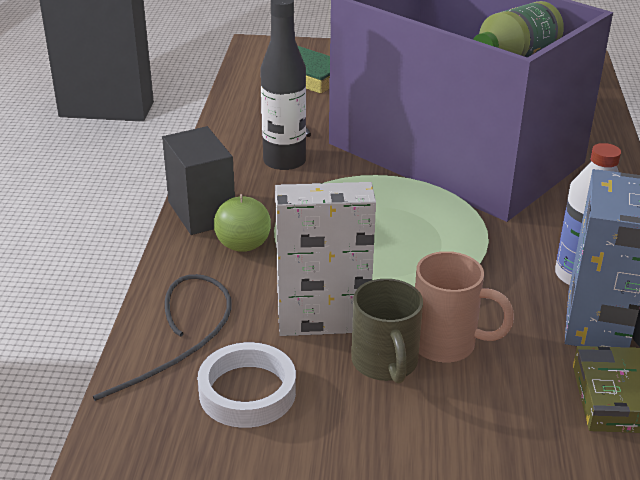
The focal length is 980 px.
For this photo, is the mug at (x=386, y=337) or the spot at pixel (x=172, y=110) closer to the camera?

the mug at (x=386, y=337)

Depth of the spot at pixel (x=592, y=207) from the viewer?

approximately 96.6cm

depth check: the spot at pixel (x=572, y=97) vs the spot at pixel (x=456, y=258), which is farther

the spot at pixel (x=572, y=97)

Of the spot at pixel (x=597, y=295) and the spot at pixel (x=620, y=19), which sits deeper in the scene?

the spot at pixel (x=620, y=19)

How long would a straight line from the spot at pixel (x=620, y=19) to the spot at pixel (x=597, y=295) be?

approximately 288.6cm

